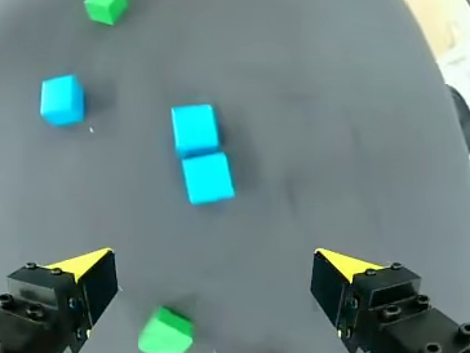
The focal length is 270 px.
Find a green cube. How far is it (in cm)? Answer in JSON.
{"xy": [165, 340], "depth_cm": 15.8}
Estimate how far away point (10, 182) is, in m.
0.19
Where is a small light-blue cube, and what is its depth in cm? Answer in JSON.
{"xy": [62, 92], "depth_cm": 18.6}
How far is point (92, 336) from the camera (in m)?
0.17
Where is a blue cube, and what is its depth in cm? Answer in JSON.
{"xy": [208, 180], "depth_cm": 18.8}
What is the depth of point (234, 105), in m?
0.23
